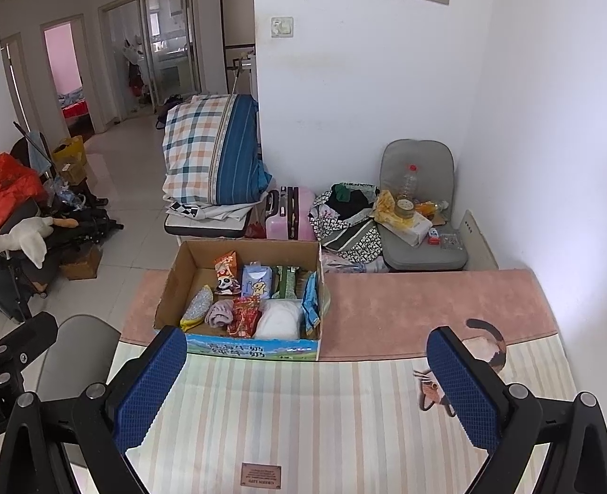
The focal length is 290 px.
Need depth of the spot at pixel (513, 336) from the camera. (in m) 0.590 metres.
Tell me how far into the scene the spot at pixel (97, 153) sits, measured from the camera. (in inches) 116.6 inches.
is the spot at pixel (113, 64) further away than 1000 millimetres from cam Yep.
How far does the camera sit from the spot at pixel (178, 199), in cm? 129.7 centimetres.
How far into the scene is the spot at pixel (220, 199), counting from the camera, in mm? 1293 millimetres.
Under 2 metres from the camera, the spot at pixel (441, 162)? Yep.
